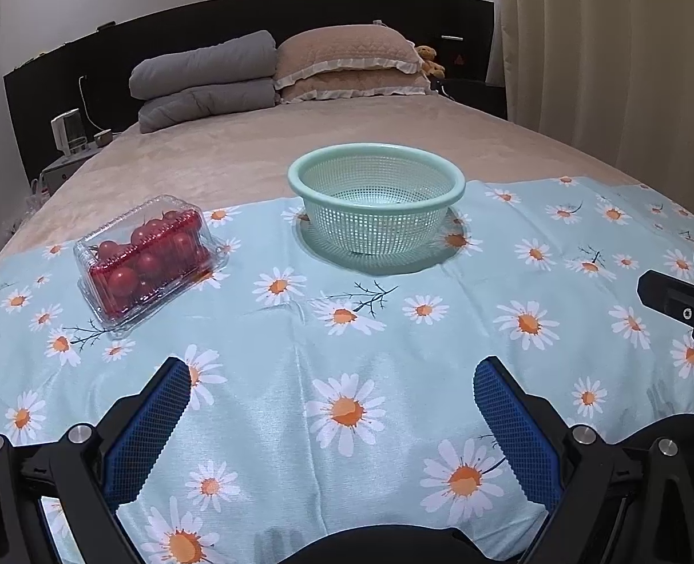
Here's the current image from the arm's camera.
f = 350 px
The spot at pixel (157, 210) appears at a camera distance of 37.1cm.
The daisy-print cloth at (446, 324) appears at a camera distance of 30.5cm.
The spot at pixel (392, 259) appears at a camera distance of 38.5cm.
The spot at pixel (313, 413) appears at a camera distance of 23.8cm.
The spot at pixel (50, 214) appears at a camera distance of 58.5cm.
